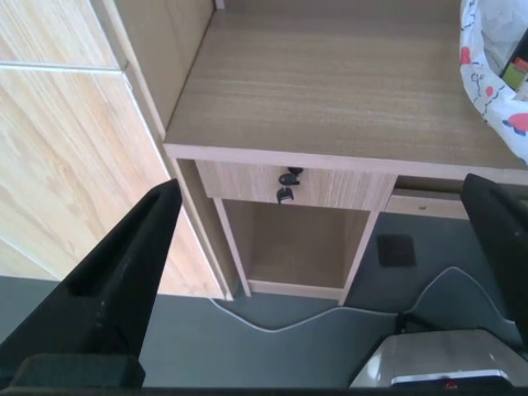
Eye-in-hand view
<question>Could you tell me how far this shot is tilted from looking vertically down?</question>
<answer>approx. 34 degrees</answer>
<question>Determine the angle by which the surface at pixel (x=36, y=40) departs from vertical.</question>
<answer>approx. 1 degree</answer>
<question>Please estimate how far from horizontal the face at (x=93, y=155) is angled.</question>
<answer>approx. 89 degrees</answer>
